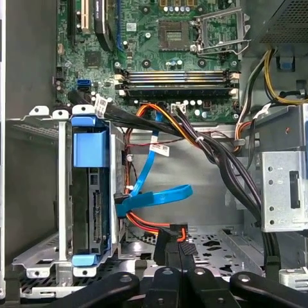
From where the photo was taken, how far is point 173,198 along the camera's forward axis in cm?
22.1

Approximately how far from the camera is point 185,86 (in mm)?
314

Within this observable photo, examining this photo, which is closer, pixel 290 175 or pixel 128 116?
pixel 290 175

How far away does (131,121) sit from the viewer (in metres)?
0.274

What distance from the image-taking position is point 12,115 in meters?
0.214

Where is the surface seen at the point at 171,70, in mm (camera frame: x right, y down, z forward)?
(23, -112, 341)

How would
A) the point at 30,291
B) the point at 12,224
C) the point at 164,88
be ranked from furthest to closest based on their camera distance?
the point at 164,88, the point at 12,224, the point at 30,291

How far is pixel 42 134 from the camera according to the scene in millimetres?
287

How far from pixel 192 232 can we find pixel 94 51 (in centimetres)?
27.6

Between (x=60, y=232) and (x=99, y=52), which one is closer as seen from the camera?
(x=60, y=232)

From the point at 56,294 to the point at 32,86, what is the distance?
193mm

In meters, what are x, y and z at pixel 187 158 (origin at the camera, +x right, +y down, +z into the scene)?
(0.046, 0.006, 0.354)

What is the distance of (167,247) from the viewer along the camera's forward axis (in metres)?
0.155

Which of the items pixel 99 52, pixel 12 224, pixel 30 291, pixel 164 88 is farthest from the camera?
pixel 99 52

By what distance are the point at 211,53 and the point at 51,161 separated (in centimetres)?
25.1

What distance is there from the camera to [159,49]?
34.1cm

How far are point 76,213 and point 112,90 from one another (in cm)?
19.3

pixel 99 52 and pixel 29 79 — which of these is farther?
pixel 99 52

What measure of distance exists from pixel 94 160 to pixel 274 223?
0.474 feet

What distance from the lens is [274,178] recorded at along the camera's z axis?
0.618 ft

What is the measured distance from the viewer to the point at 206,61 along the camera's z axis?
0.342 m

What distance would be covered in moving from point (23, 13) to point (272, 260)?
0.303 meters

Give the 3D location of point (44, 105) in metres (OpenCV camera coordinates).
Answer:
(-0.124, -0.055, 0.292)
